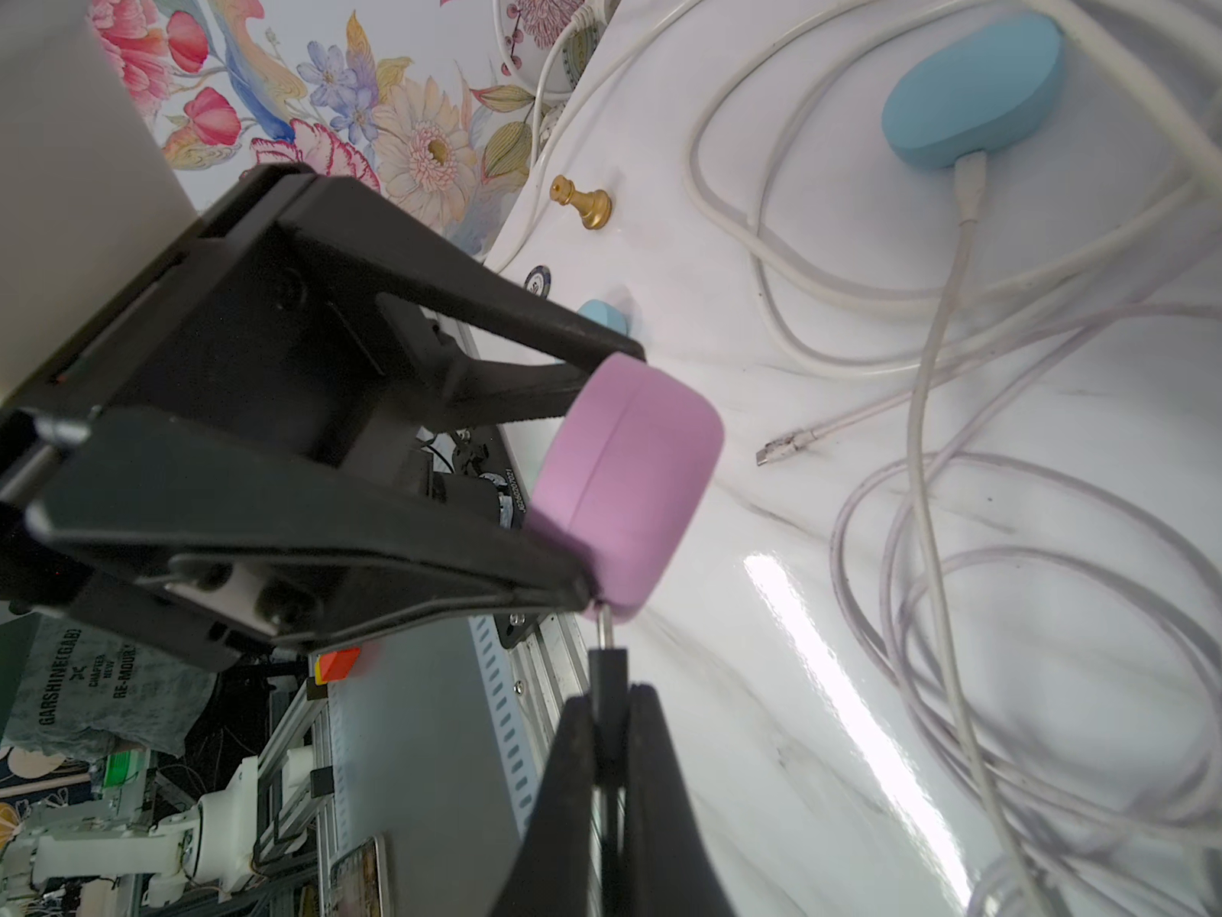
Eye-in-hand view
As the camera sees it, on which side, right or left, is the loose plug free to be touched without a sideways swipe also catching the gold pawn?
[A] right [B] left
A
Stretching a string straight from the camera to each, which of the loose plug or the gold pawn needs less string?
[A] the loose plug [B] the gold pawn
A
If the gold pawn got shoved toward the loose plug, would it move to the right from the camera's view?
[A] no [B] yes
B
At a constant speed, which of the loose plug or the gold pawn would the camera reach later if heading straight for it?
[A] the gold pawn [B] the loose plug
A
